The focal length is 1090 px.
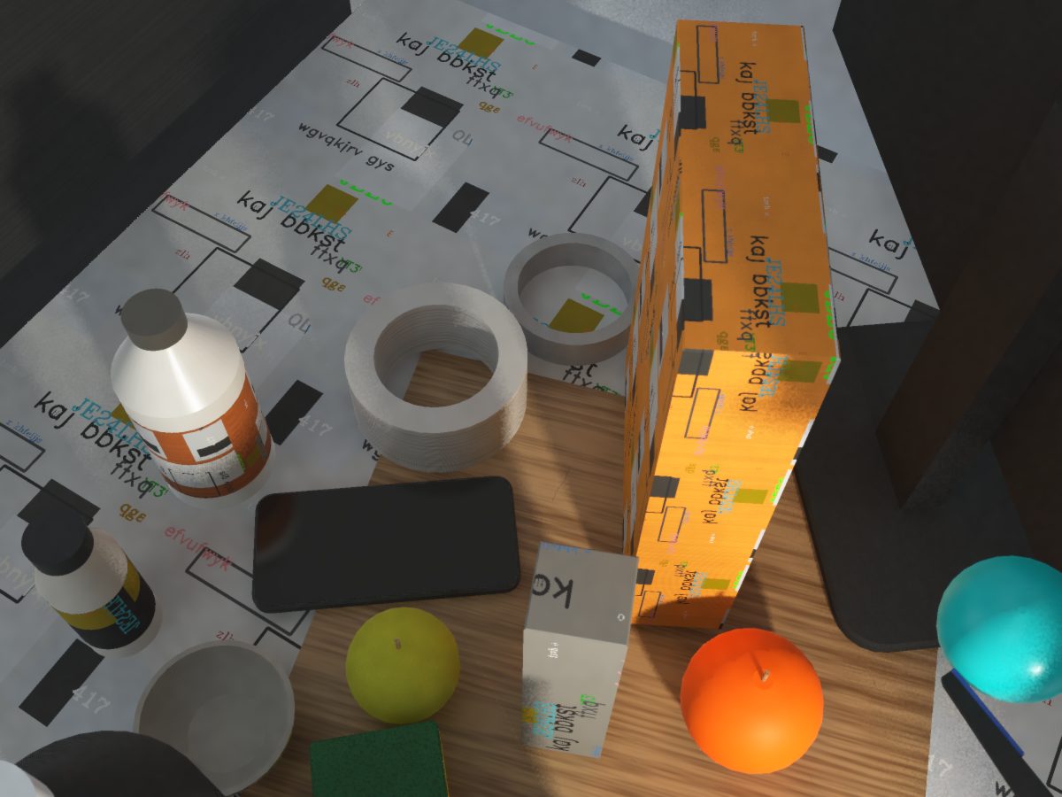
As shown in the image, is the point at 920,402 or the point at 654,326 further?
the point at 920,402

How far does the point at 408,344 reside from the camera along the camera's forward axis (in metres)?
0.708

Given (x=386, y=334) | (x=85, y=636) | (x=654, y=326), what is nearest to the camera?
(x=654, y=326)

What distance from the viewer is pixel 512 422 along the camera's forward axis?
0.673 m

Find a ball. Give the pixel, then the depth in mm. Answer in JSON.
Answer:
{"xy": [1004, 629], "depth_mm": 306}

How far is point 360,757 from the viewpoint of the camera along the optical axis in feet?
1.775

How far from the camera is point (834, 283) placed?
2.496 feet

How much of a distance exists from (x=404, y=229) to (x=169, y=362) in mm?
262

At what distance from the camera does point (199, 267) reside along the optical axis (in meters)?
0.761

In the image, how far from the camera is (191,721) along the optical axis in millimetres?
586

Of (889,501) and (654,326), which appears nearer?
(654,326)

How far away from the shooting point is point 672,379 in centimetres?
42.4

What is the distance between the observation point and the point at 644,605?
0.598 metres

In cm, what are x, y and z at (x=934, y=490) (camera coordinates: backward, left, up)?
(-63.4, -23.4, -5.3)

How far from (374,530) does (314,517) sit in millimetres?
37

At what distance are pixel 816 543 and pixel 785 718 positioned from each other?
139 mm

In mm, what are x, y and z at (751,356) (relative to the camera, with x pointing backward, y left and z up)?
(-394, -80, 15)

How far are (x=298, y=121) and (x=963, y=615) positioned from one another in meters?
0.665
